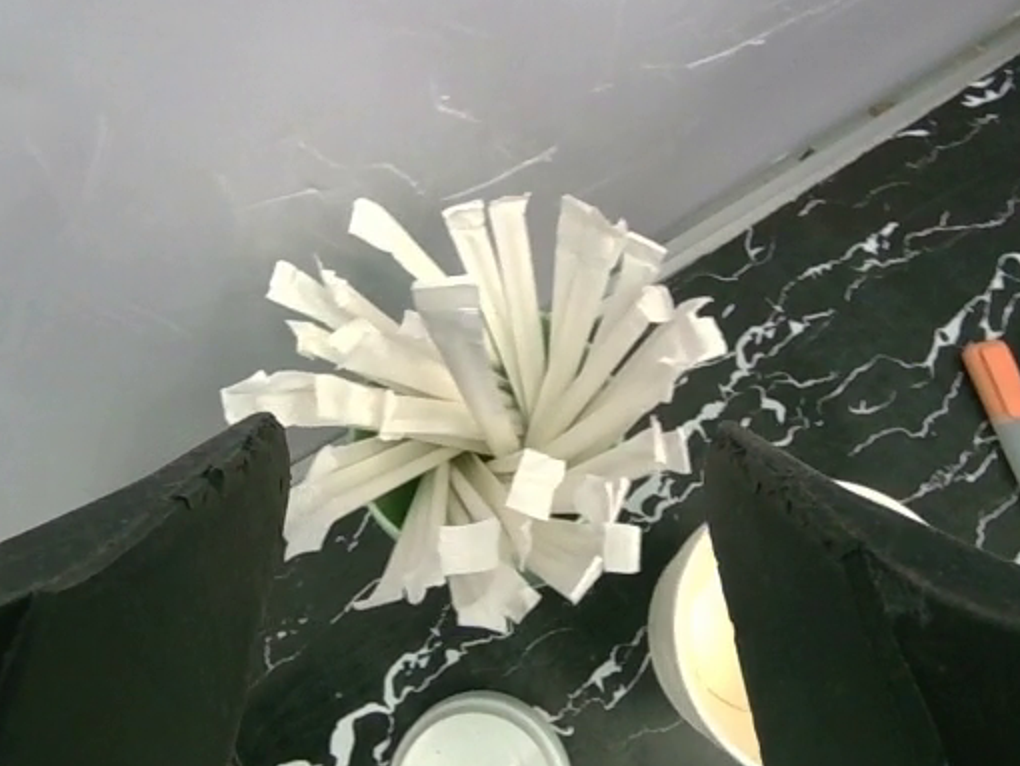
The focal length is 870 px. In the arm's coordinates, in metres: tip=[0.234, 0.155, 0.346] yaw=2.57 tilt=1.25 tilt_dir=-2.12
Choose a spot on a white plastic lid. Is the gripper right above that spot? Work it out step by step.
White plastic lid: pixel (483, 759)
Going straight down, the gripper lands at: (521, 536)
Offset right in the picture ≈ -0.027 m
Offset up in the picture ≈ -0.077 m
Picture right, in the arm's axes = (cos(yaw), sin(yaw)) = (cos(2.57), sin(2.57)) = (-0.841, 0.541)
Picture up, in the arm's axes = (-sin(yaw), cos(yaw)) = (-0.541, -0.841)
Move = offset right × picture right + offset up × picture up = -0.027 × (-0.841, 0.541) + (-0.077) × (-0.541, -0.841) = (0.064, 0.050) m
New position = tip + move = (0.234, 0.155) + (0.064, 0.050) = (0.298, 0.205) m
Length of the move = √(0.064² + 0.050²) = 0.081 m
Lined up (within 0.02 m)? 0.081 ≥ 0.02, so no
